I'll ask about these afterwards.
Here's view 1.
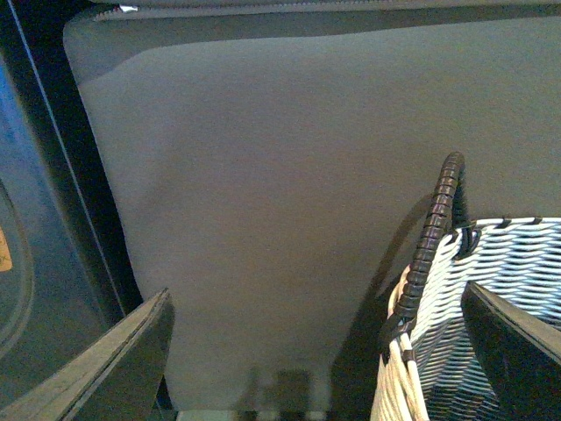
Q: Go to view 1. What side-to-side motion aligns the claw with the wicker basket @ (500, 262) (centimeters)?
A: 19.6 centimeters to the right.
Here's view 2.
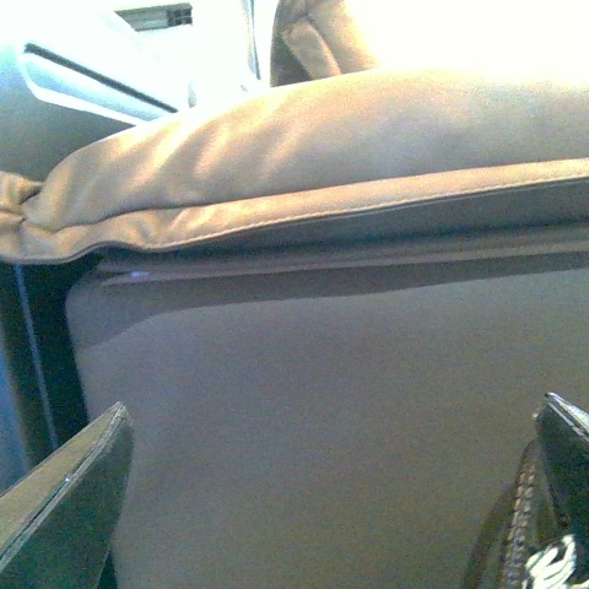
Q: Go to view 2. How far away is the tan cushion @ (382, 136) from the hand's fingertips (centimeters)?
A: Around 19.8 centimeters.
